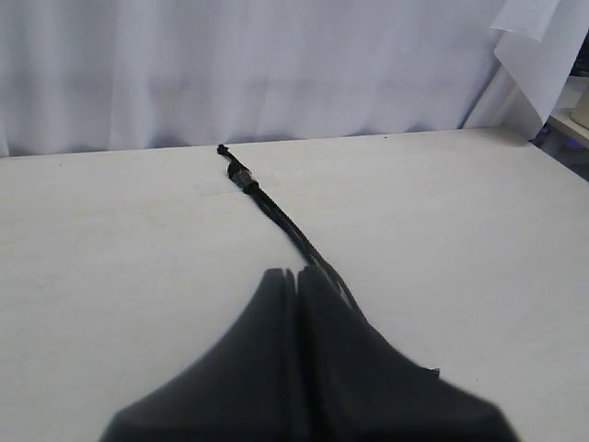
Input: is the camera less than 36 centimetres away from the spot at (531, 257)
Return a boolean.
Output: False
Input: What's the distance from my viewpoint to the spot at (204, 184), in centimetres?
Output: 67.7 centimetres
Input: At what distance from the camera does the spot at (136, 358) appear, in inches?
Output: 17.4 inches
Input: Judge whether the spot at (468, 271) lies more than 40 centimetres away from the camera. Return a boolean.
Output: True
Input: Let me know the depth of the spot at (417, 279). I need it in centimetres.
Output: 61.8 centimetres
